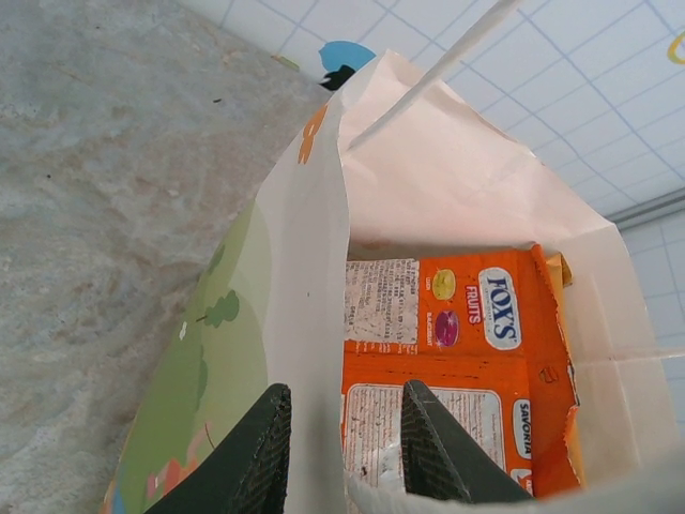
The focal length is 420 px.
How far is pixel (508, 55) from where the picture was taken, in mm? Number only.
498
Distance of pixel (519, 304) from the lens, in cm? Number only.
19.2
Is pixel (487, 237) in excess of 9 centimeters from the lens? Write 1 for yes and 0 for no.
1
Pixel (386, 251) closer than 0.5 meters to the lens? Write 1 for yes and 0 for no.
1
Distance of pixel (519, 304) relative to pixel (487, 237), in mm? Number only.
37
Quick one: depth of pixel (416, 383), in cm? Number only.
9.1
